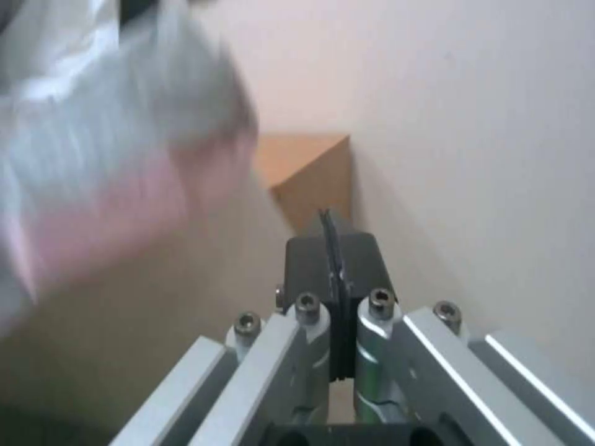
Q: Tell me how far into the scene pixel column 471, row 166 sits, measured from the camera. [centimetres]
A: ~55.7 cm
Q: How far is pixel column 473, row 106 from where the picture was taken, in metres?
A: ~0.531 m
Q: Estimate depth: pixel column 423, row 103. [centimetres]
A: ~56.1 cm
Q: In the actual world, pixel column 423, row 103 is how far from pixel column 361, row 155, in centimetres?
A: ~13.8 cm
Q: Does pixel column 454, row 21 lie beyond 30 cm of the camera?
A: Yes
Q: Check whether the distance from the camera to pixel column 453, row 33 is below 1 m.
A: Yes
